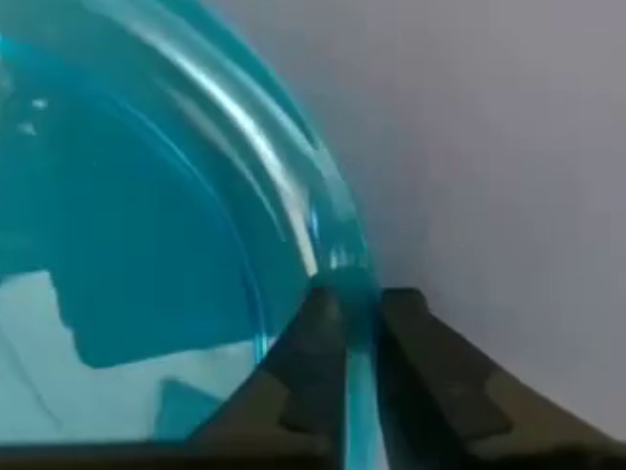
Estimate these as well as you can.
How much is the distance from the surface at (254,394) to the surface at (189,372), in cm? Roughly 4.4 centimetres in a straight line.
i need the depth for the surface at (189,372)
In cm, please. Looks like 10.8 centimetres.
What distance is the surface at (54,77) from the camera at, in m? Roughly 0.095 metres.
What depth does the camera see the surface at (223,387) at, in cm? It's about 10.9 centimetres away.
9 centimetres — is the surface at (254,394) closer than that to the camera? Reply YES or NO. YES
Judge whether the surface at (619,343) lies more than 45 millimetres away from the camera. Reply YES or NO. YES
